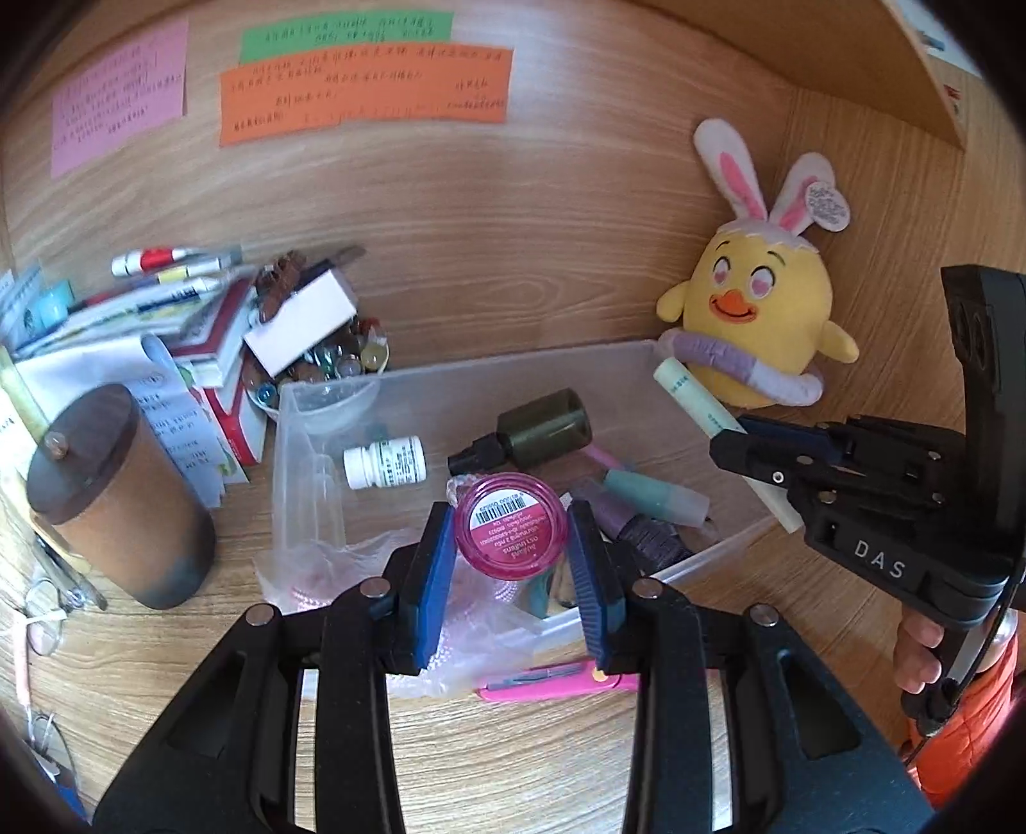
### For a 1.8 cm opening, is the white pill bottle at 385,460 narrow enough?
No

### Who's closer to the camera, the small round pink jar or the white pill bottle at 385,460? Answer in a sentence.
In the depth comparison of the small round pink jar and the white pill bottle at 385,460, the closer one is the small round pink jar.

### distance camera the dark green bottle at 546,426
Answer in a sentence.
From where the picture was taken, the dark green bottle at 546,426 is about 25 cm away.

